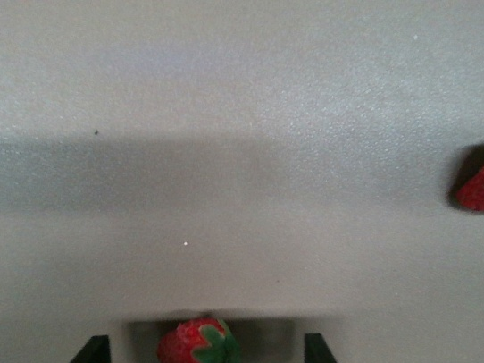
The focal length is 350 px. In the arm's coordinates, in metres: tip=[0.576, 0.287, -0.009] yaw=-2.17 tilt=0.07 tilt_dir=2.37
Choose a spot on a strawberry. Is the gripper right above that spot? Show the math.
Strawberry: at (197, 359)
Going straight down, the gripper lands at: (208, 341)
Error right in the image: about -0.002 m
Error up in the image: about 0.008 m (as if seen from straight overhead; perspective puts the point's pixel below the landing spot)
Image right, in the arm's axes = (cos(yaw), sin(yaw)) = (cos(-2.17), sin(-2.17)) = (-0.564, -0.826)
Image up, in the arm's axes = (-sin(yaw), cos(yaw)) = (0.826, -0.564)
Move = error right * image right + error up * image up = -0.002 * (-0.564, -0.826) + 0.008 * (0.826, -0.564) = (0.008, -0.003) m
Goal = tip + move = (0.576, 0.287) + (0.008, -0.003) = (0.584, 0.284) m
Length of the move = sqrt(0.008^2 + (-0.003)^2) = 0.009 m
Lined up (within 0.02 m)? 0.009 < 0.02, so yes
